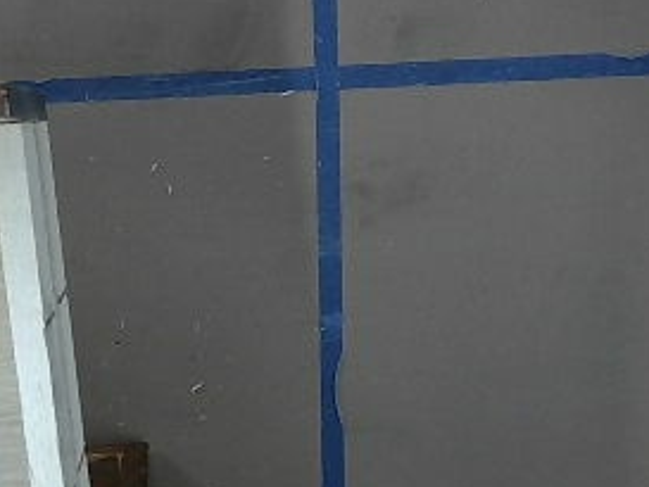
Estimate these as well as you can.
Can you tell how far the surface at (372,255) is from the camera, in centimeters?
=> About 47.5 cm
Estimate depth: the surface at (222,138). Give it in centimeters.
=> About 45.6 cm
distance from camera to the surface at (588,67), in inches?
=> About 18.6 in
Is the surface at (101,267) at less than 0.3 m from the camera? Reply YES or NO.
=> NO
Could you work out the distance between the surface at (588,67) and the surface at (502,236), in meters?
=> About 0.078 m
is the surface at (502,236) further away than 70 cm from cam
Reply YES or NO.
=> NO
